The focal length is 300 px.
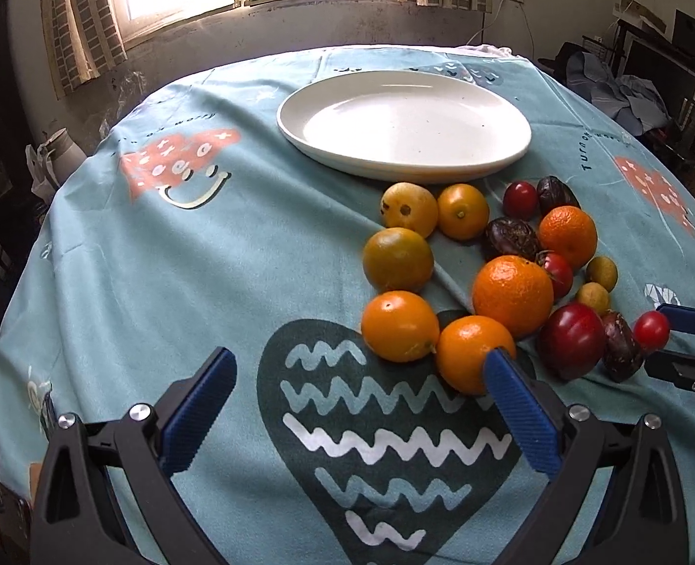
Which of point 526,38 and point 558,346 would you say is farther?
point 526,38

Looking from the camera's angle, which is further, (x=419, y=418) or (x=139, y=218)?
(x=139, y=218)

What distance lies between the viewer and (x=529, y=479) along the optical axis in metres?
0.10

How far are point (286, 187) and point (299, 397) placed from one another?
0.504 feet

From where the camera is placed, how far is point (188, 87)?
42.5 centimetres

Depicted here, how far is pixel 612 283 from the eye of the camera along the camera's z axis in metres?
0.15

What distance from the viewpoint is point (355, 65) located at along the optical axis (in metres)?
0.44

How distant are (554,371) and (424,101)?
0.33 m

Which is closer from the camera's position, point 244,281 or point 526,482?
point 526,482

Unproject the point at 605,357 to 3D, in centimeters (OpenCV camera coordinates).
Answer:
(14.0, 4.4, 11.8)

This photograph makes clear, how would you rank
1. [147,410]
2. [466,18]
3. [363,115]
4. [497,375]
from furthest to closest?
1. [466,18]
2. [363,115]
3. [497,375]
4. [147,410]

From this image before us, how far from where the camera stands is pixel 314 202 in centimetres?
21.1

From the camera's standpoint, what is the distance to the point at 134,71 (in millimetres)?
683

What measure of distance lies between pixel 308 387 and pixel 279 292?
6.1 cm

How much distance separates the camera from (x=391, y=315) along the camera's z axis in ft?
0.45

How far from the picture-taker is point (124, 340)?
154mm

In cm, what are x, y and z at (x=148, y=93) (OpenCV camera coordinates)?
(-73.9, -66.6, 76.7)

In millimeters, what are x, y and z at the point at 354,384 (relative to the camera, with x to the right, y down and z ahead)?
(3, 51, 145)

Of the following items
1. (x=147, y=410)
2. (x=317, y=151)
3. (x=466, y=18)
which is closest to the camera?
(x=147, y=410)

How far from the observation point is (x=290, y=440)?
13.0cm

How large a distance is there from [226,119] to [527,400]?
0.38m

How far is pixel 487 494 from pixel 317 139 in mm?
302

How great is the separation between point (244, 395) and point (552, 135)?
1.308 feet
